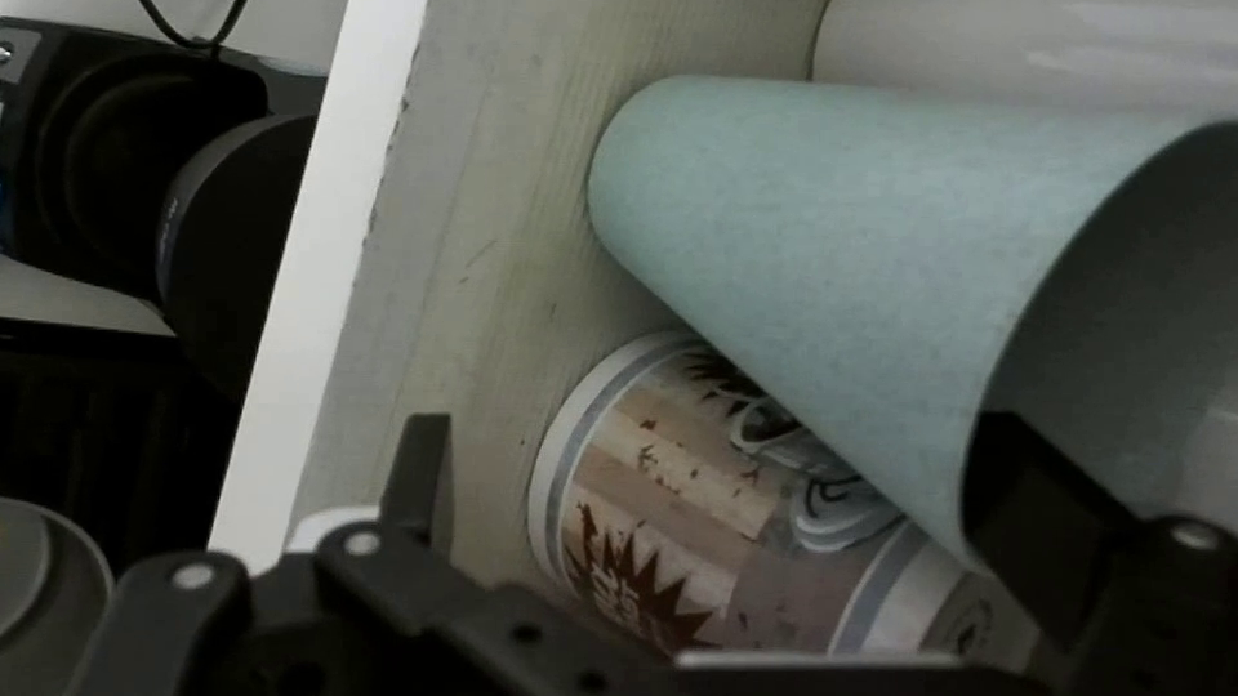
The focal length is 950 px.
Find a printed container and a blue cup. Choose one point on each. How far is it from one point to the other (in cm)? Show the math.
Printed container: at (721, 499), depth ≈ 23.0 cm
Blue cup: at (886, 266), depth ≈ 16.0 cm
Difference across the image ≈ 5.3 cm
Depth difference = 23.0 - 16.0 = 7.0 cm
Straight-line distance = √(difference across the image² + depth difference²) = √(5.3² + 7.0²) = 8.8 cm
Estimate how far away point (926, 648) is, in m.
0.20
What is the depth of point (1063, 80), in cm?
23.0
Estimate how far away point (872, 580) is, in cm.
20.4
